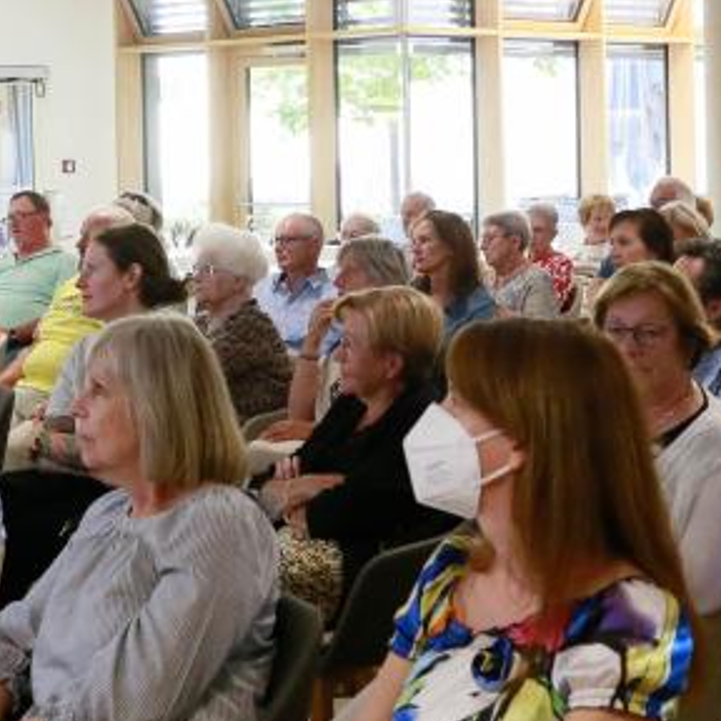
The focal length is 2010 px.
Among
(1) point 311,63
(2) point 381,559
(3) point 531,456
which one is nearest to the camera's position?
(3) point 531,456

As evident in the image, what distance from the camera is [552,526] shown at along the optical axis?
2390mm

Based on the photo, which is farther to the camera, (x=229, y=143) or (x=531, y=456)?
(x=229, y=143)

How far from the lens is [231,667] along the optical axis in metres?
3.04

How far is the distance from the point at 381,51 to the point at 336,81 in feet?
1.78

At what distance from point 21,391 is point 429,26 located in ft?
37.2

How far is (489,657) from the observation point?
95.8 inches

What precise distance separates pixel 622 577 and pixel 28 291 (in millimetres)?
6957

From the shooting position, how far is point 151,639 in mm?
2949

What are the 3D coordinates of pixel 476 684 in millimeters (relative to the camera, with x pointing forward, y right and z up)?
(2425, 141, -394)

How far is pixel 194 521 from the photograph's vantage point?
3065 millimetres

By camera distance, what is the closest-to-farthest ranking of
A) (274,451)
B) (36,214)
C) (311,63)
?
(274,451) < (36,214) < (311,63)

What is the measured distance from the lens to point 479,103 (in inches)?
726

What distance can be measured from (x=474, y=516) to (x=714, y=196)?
13044mm

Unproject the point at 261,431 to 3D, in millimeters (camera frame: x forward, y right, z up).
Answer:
(5992, -293, -213)

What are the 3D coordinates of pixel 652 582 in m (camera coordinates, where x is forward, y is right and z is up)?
(2.39, 0.35, -0.27)

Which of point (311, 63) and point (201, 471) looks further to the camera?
point (311, 63)

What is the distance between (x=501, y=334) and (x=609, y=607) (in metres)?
0.38

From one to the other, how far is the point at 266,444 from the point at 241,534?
2429 millimetres

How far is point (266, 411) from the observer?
6.31 m

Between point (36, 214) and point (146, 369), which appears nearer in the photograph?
point (146, 369)

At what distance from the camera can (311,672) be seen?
3.03 m

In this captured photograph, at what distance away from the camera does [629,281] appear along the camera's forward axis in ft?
13.0
